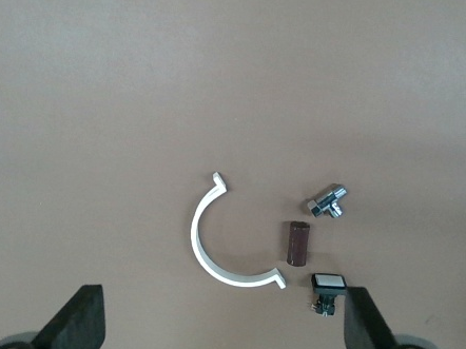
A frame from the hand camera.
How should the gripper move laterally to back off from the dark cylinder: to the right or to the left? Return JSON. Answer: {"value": "left"}
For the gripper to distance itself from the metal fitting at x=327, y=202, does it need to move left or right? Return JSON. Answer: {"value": "left"}
